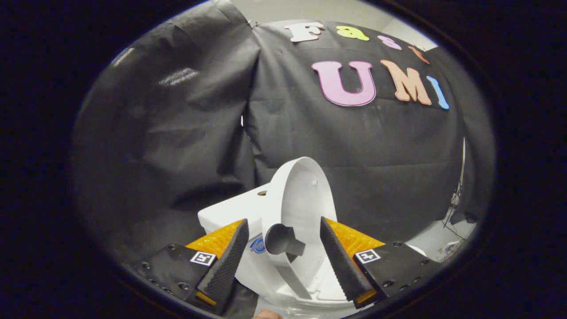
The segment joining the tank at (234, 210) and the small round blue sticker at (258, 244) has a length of 0.082 metres.
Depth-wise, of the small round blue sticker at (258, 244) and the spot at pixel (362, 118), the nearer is the small round blue sticker at (258, 244).
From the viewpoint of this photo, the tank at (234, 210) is 0.239 metres away.
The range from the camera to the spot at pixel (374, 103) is 0.536 metres.
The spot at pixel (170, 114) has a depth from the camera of 0.301 metres.
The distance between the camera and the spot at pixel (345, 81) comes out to 0.548 metres.
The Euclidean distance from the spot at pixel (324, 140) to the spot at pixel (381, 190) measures 0.395 metres.
